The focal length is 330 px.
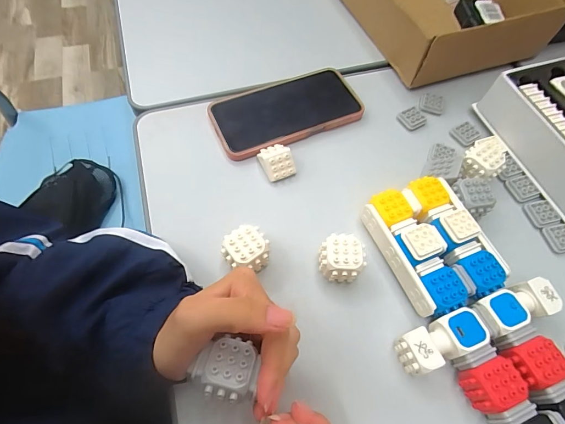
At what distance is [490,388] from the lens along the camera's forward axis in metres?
0.23

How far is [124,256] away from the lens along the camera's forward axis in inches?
10.73

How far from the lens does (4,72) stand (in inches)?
50.56

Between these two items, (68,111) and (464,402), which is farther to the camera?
(68,111)

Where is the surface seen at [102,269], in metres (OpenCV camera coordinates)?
(-0.144, 0.046, 0.265)

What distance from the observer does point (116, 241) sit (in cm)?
28.0

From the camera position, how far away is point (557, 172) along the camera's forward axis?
1.079 ft

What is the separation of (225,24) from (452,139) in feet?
3.61

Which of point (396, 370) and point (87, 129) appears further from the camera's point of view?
point (87, 129)

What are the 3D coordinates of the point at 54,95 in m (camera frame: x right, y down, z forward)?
(-0.872, -0.444, 1.273)

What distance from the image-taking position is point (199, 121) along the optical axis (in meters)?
0.38

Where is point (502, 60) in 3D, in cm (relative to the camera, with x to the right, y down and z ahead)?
(27.7, -19.1, 41.6)

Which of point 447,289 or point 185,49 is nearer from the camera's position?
point 447,289

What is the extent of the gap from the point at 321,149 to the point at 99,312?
0.26 metres

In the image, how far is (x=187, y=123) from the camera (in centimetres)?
37.6

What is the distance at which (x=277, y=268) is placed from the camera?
30.5 cm

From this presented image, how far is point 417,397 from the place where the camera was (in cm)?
25.6

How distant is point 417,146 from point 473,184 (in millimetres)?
82

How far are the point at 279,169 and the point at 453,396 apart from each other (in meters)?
0.25

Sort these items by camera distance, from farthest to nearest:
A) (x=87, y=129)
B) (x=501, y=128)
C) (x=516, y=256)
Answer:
(x=87, y=129)
(x=501, y=128)
(x=516, y=256)

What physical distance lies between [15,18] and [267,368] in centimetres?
186.6

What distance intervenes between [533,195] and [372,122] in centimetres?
18.4

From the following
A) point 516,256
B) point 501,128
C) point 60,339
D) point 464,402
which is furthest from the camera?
point 501,128
